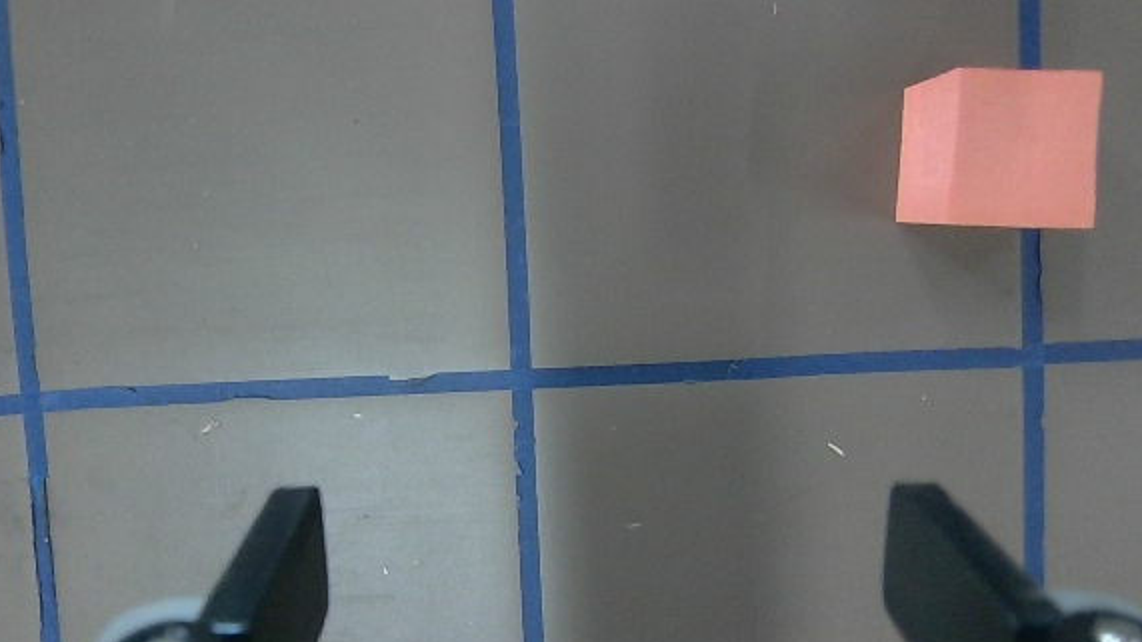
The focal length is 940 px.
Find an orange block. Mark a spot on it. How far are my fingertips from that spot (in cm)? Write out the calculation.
Where the fingertips would meet: pixel (603, 510), depth ≈ 15.9 cm
Orange block: pixel (997, 141), depth ≈ 37.4 cm
Ahead = object depth - fingertip depth = 37.4 - 15.9 = 21.5 cm
Right of the fingertips ≈ 17.3 cm
Down from the fingertips ≈ -9.6 cm
Total distance = √(ahead² + right² + down²) = √(21.5² + 17.3² + (-9.6)²) = 29.2 cm
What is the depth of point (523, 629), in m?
0.46
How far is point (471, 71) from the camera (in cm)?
43.9
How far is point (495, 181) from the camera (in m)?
0.44
